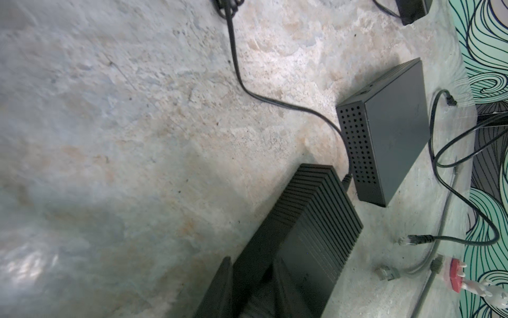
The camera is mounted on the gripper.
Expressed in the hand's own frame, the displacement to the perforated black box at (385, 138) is 0.132 m right, 0.031 m up and 0.099 m forward.
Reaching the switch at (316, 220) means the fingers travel 0.044 m right, 0.006 m up and 0.025 m forward.
